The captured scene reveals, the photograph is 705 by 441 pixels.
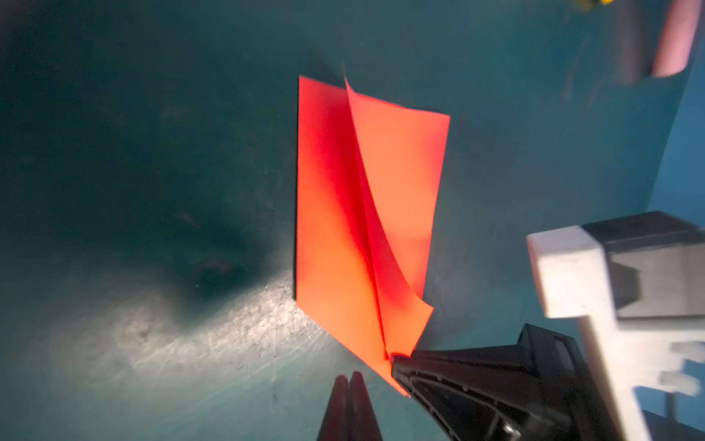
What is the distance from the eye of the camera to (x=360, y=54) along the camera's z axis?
125 mm

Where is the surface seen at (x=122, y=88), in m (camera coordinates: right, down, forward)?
(-0.081, -0.049, 0.088)

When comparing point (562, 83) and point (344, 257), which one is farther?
point (562, 83)

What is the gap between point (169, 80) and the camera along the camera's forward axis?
0.094m

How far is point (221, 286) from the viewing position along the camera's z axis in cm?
11.8

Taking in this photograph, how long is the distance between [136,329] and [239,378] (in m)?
0.055

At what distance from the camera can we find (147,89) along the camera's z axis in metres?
0.091

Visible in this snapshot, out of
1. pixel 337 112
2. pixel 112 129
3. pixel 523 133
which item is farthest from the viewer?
pixel 523 133

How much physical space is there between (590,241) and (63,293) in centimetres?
19.8

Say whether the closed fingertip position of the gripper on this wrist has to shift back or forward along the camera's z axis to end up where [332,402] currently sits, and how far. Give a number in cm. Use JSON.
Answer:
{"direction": "back", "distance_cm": 1.8}

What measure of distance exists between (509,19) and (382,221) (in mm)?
157

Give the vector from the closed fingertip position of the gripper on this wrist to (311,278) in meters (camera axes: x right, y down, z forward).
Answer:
(-0.021, -0.027, 0.045)

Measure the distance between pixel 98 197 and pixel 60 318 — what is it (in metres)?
0.046

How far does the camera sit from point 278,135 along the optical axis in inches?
4.55

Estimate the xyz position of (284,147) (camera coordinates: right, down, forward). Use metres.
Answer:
(-0.031, -0.038, 0.118)

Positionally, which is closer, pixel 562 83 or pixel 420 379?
pixel 420 379

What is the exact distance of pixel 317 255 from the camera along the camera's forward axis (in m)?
0.137

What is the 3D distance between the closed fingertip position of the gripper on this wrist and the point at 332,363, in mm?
72

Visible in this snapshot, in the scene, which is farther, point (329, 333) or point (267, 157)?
point (329, 333)

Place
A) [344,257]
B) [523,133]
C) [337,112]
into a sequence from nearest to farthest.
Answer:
[337,112] < [344,257] < [523,133]

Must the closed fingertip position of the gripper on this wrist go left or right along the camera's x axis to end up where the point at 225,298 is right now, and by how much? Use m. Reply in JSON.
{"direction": "left", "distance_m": 0.060}

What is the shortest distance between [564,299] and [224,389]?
0.527 ft

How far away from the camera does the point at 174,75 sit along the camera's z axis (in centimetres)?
9.4

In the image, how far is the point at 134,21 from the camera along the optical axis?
86 mm

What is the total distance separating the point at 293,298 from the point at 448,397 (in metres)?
0.112

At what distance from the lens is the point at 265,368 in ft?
0.454

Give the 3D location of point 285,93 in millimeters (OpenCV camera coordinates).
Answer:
(-30, -60, 113)
